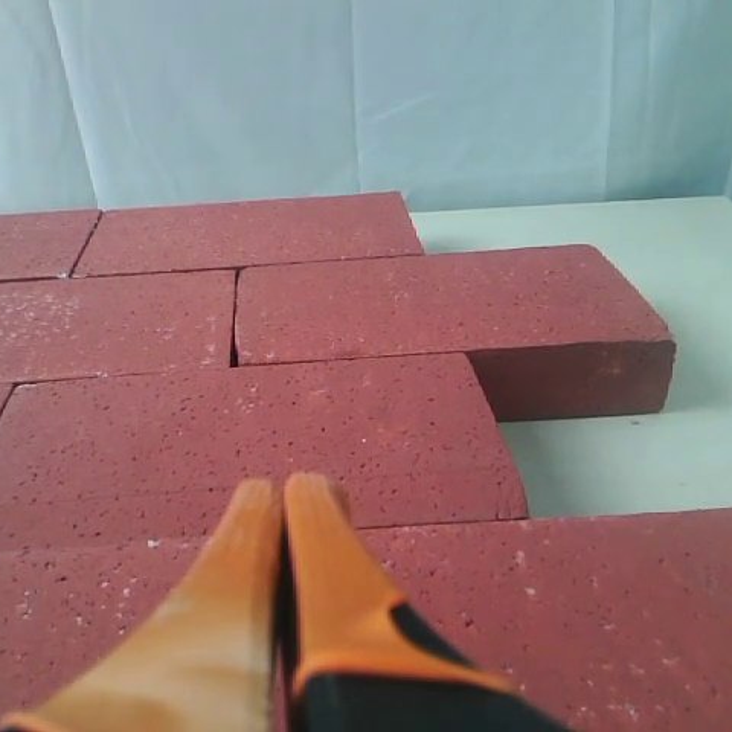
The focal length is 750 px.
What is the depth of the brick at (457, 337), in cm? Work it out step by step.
Physical size ~ 22.8 cm
Opposite edges: (239, 350), (665, 326)
Size in the image = sqrt((665 - 239)**2 + (350 - 326)**2) = 427 px
Depth = focal length * physical size / size in the image = 750 * 22.8 / 427 = 40.0 cm
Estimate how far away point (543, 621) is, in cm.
25.4
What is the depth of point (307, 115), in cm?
66.1
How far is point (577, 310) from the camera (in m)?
0.422
